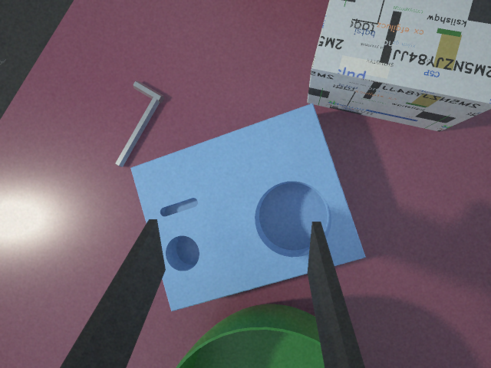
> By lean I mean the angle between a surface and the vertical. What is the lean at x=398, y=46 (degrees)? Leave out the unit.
90
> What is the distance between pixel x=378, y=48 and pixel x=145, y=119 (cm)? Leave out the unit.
13
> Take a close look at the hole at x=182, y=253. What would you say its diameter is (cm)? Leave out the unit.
2
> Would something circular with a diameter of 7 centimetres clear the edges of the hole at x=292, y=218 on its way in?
No.
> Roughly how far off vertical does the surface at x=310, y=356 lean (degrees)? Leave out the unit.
90
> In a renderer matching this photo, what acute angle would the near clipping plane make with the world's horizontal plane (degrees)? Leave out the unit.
9
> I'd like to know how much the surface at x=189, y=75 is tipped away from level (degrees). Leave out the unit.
0
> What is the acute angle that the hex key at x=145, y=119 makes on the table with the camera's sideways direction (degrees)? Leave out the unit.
59
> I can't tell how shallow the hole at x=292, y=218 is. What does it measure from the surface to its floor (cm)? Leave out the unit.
2
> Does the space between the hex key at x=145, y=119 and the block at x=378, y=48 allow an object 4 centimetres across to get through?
Yes.
